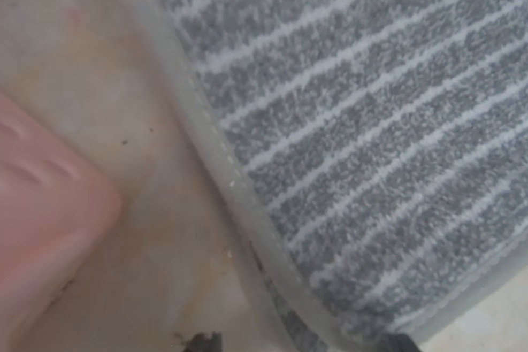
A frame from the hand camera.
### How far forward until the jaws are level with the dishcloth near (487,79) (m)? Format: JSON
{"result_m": 0.046}

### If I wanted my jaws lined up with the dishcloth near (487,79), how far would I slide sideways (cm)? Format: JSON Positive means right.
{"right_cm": 6.5}

